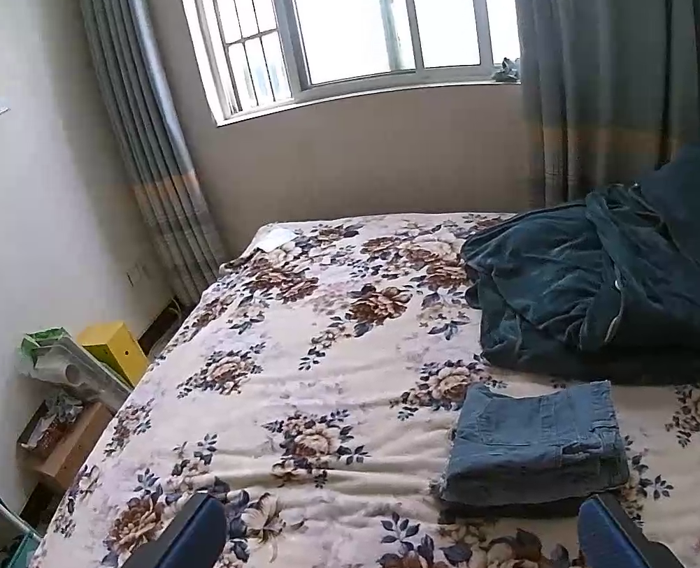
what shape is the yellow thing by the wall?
boxy, with flat sides
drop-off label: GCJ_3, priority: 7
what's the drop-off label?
the drop-off label is GCJ_3.
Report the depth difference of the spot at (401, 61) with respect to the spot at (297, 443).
0.85 metres
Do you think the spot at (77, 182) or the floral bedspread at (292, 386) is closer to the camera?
the floral bedspread at (292, 386)
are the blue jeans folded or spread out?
folded
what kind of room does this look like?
a bedroom
